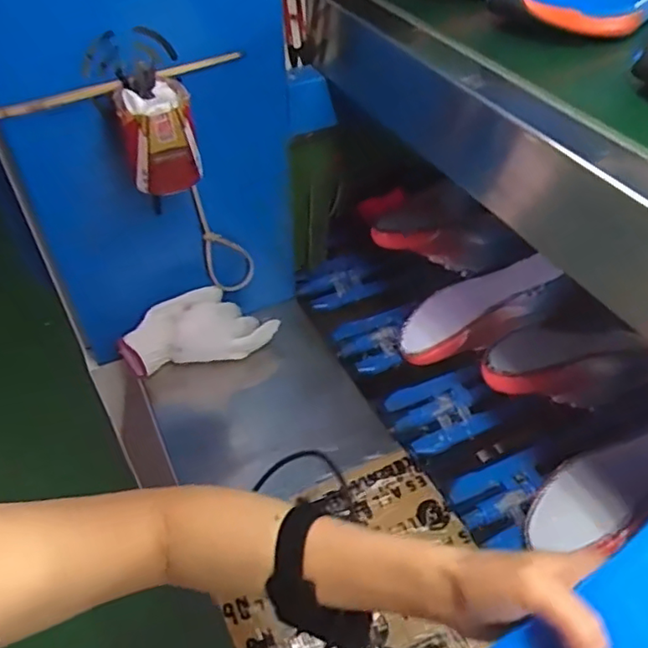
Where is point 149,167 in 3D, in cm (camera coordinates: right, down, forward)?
(-16.0, -14.4, 55.0)

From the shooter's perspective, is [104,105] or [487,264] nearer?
[104,105]

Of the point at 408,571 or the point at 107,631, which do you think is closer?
the point at 408,571

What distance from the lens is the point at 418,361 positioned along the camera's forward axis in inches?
30.53

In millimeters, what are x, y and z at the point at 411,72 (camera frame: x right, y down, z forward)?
(92, -265, 632)

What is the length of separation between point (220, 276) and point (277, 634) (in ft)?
1.366

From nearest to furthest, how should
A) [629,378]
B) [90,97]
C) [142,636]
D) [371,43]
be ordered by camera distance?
[90,97] < [371,43] < [629,378] < [142,636]

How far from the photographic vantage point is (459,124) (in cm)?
67.5

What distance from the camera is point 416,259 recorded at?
3.076 ft

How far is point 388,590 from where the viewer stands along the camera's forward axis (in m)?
0.360

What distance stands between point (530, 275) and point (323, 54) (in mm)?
380

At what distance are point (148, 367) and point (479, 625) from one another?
50.5 centimetres

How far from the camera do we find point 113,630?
114.7 cm

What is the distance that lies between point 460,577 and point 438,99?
1.681 ft

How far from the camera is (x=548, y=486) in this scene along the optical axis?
0.640 metres

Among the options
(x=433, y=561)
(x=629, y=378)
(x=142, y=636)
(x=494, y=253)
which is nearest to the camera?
(x=433, y=561)

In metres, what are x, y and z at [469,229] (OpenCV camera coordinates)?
(0.211, -0.137, 0.874)

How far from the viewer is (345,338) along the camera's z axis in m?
0.824

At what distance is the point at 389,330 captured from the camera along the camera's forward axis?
83.4 centimetres

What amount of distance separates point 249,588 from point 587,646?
0.225 metres

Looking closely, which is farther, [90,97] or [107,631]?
[107,631]

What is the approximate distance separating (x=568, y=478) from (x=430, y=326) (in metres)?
0.253

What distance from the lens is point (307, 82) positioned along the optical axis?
0.655 m
